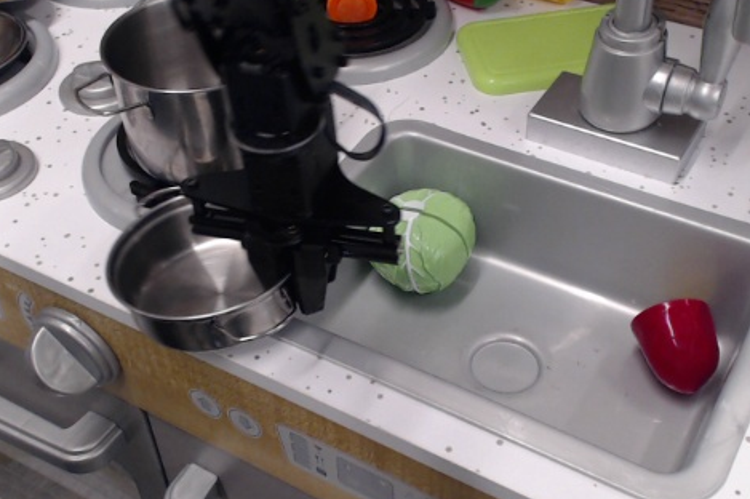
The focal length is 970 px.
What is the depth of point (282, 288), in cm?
47.4
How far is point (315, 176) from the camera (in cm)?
42.7
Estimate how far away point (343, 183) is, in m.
0.443
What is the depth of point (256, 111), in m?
0.389
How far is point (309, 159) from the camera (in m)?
0.413
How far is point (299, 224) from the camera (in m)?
0.452
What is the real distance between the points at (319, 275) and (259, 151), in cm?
8.0
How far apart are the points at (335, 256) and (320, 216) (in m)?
0.031
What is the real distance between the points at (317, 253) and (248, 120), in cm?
7.4
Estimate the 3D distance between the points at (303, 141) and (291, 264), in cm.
10.2
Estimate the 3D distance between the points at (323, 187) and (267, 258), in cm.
4.3
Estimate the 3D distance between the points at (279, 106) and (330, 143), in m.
0.060
